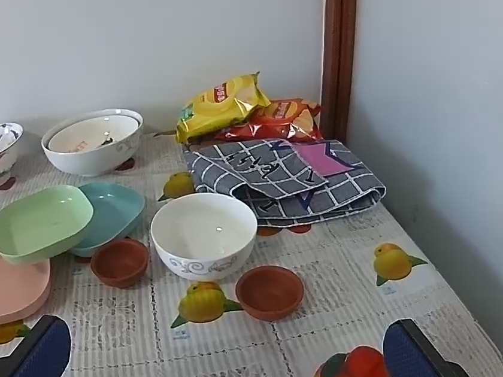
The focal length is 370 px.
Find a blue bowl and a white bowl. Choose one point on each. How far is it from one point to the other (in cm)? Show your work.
Blue bowl: pixel (118, 207), depth ~ 54.7 cm
White bowl: pixel (202, 234), depth ~ 47.0 cm
Offset across the image ~ 13.8 cm
Depth offset = 54.7 - 47.0 = 7.7 cm
Straight-line distance = sqrt(offset across the image**2 + depth offset**2) = sqrt(13.8**2 + 7.7**2) = 15.8 cm
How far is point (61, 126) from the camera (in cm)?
68.0
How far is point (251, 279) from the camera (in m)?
0.404
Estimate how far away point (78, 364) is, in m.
0.341
